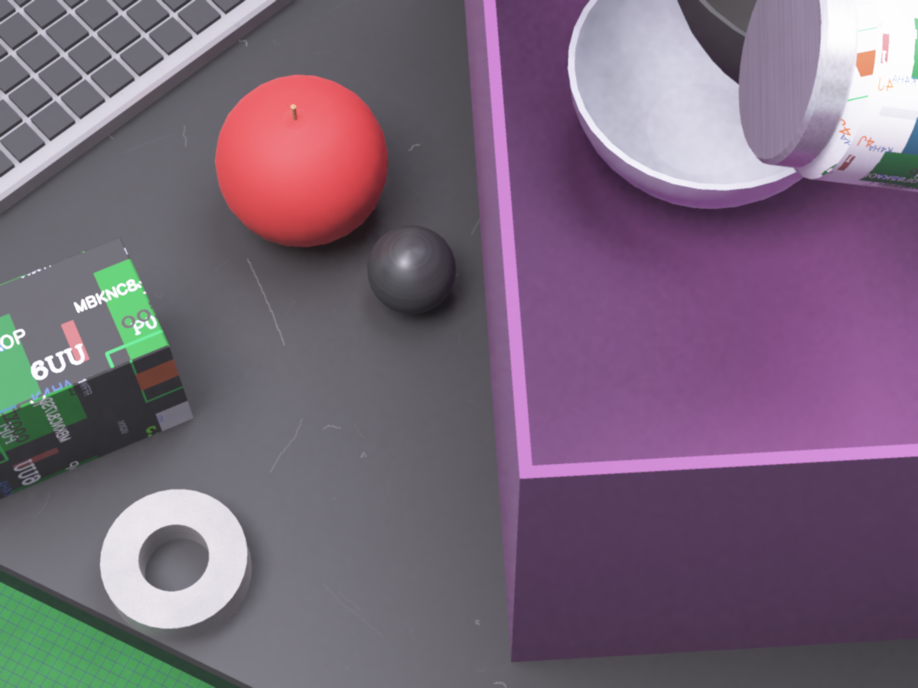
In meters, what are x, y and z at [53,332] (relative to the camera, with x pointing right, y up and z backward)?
(-0.179, 0.005, -0.845)

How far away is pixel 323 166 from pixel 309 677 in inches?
9.23

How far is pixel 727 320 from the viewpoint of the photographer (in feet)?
3.05

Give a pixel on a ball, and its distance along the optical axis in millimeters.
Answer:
[411, 269], 901 millimeters

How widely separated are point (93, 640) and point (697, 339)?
842 mm

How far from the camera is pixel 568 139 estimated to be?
0.97 metres

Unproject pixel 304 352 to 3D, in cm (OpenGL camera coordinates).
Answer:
(-7.5, -0.4, -92.7)

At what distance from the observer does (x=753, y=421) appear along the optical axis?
2.972 ft

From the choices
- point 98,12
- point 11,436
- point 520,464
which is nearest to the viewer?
point 520,464

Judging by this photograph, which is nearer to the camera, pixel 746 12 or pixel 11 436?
pixel 11 436

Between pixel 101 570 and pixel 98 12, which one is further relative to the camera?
pixel 98 12

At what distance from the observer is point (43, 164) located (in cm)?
96.0

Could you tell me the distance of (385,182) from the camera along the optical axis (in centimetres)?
92.9

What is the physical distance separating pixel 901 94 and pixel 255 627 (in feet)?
1.22

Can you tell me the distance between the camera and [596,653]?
854 millimetres

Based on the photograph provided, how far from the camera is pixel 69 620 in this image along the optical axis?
1.62 meters

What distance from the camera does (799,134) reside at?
2.380 feet

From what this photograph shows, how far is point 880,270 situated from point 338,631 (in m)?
0.32
